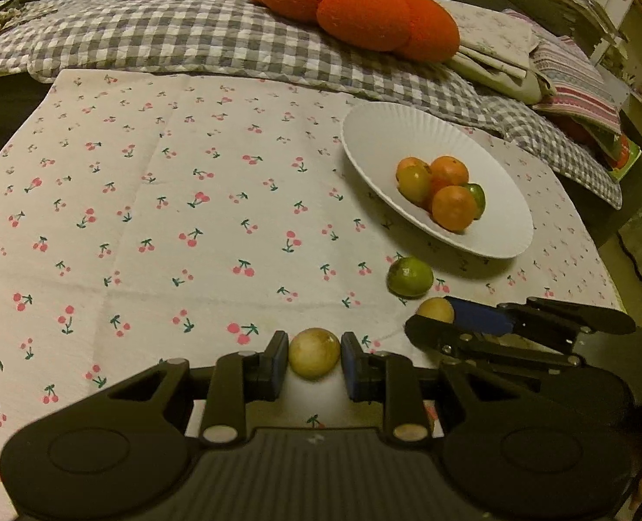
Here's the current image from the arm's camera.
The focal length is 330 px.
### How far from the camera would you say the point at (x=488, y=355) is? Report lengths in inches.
approximately 5.5 in

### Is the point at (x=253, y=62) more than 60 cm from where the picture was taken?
no

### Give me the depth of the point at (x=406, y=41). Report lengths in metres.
approximately 0.362 m

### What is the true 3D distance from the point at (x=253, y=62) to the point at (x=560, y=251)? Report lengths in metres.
approximately 0.463 m

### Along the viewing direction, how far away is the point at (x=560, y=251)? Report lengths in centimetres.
approximately 34.4 cm

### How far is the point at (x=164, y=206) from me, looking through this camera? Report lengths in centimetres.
approximately 21.4 cm

